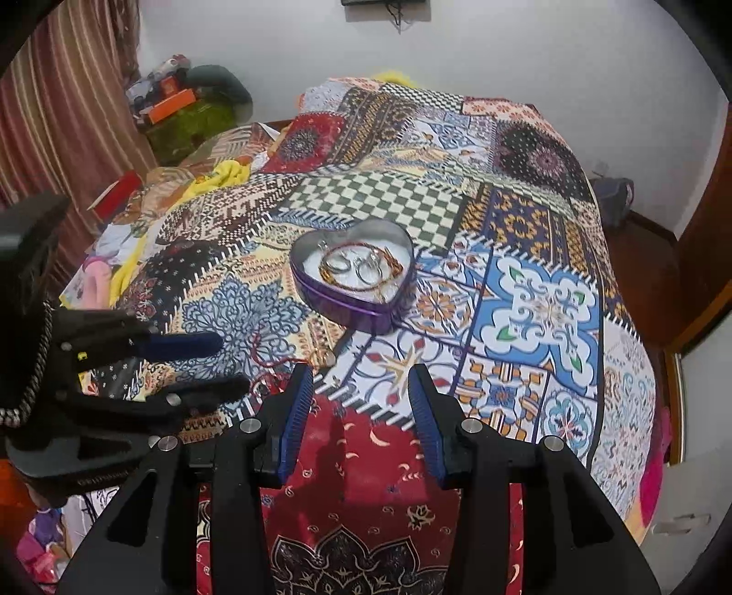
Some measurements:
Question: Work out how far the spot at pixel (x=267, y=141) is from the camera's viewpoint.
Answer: 911 mm

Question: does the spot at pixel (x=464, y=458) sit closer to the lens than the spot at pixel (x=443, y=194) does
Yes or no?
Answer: Yes

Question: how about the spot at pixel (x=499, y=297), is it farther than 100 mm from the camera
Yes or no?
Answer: Yes

